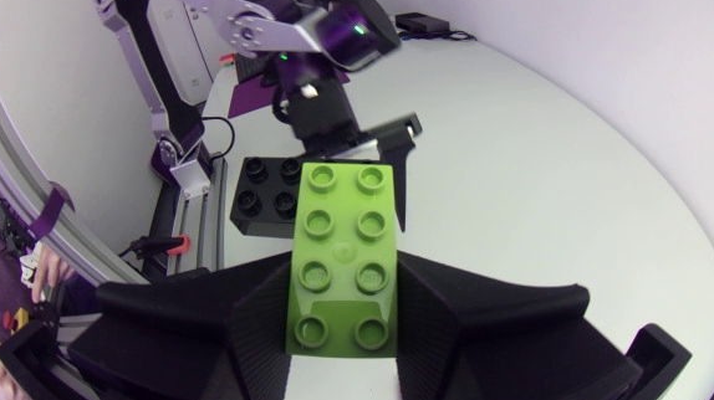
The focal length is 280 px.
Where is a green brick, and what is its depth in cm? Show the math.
Location: (342, 281)
Edges: (292, 260), (396, 260)
Size in the image = 396 - 292 = 104 px
Physical size ≈ 3.3 cm
Distance from the camera = focal length * physical size / size in the image = 280 * 3.3 / 104 = 8.9 cm
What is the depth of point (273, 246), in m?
0.390
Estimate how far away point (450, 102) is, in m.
0.589
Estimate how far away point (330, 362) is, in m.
0.266
